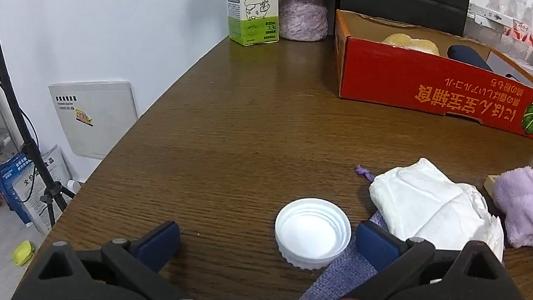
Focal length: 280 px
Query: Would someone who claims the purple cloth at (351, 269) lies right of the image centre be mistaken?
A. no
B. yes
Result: A
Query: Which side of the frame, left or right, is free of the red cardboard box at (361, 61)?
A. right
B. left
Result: B
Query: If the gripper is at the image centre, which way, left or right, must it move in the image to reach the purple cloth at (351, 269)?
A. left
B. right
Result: B
